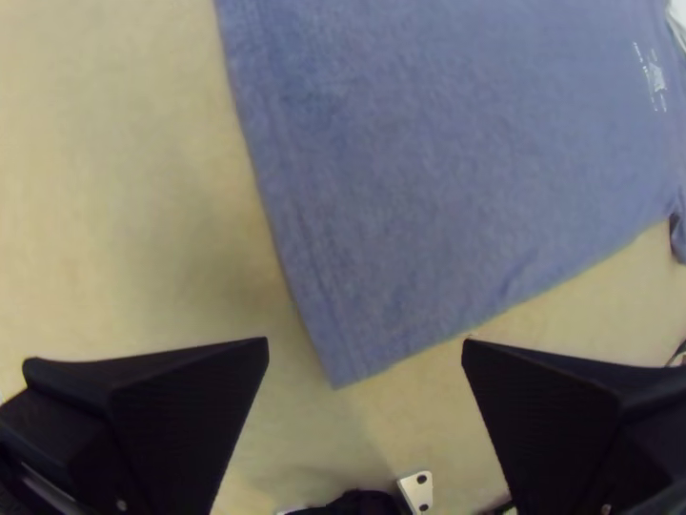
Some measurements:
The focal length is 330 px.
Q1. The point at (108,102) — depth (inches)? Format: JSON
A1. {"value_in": 4.7}

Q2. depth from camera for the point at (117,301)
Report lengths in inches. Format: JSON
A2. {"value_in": 5.4}

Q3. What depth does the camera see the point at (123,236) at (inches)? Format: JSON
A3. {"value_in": 5.3}

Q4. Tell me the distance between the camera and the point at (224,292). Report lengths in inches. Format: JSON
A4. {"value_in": 5.8}

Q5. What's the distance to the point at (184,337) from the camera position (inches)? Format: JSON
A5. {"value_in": 5.8}

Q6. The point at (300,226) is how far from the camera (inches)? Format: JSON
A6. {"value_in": 6.0}

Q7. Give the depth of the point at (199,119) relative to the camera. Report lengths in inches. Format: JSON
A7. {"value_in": 5.3}

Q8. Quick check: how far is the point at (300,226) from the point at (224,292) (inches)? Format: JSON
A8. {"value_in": 1.9}

